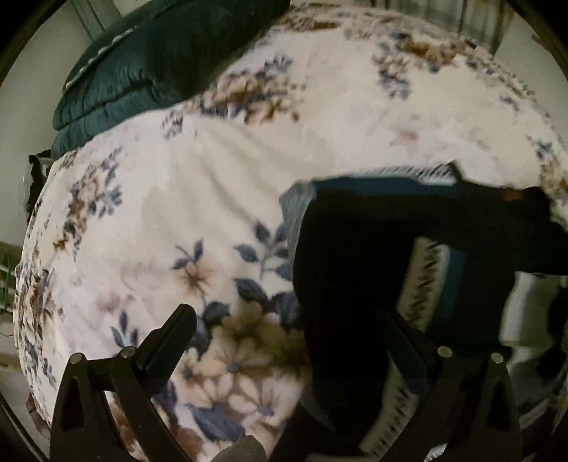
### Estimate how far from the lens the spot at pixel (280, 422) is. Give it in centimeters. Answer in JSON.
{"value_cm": 12.8}

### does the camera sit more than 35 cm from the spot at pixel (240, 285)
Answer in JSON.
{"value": false}

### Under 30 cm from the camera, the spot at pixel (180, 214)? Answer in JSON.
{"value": true}

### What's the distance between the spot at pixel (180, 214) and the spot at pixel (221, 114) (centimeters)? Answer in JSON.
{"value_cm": 14.9}

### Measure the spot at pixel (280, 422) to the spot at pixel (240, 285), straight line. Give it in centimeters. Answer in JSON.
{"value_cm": 12.1}

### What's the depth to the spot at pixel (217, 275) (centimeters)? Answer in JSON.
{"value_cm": 17.5}

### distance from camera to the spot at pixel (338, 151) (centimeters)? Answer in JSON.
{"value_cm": 19.9}

